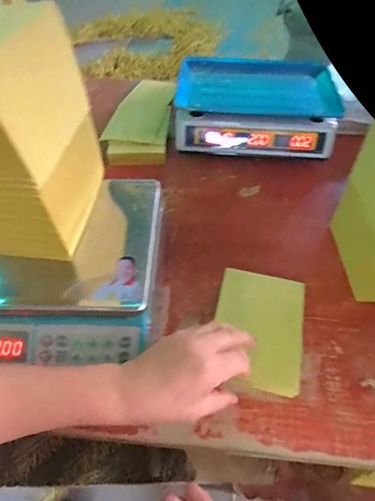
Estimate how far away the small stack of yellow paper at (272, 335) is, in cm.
45.1
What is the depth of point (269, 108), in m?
0.70
